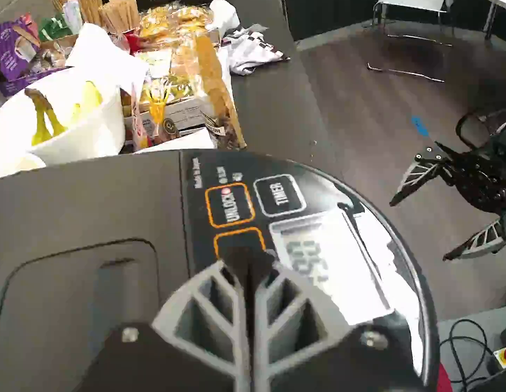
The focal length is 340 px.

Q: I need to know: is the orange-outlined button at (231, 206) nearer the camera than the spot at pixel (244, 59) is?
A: Yes
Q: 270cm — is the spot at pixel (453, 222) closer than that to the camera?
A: Yes
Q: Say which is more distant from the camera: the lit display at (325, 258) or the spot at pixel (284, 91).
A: spot at pixel (284, 91)
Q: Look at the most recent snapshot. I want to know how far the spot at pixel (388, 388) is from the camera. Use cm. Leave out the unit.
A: 6.3
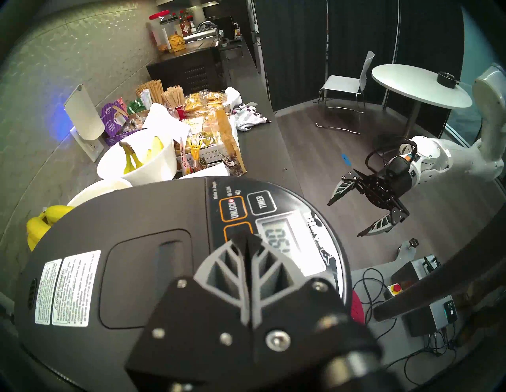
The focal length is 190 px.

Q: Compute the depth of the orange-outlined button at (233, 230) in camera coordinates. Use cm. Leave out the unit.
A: 12.8
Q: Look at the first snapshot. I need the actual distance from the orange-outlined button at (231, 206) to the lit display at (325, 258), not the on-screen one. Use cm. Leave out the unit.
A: 4.3
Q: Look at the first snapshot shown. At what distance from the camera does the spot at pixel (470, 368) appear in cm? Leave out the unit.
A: 102.7
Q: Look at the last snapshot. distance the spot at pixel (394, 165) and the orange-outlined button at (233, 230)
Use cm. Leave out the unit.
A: 37.6
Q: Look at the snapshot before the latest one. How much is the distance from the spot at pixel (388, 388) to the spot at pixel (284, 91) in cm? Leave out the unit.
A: 72.5
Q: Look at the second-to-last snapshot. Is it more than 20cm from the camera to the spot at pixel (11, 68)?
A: Yes
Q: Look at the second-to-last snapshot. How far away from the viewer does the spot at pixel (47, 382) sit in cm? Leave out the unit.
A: 9.7
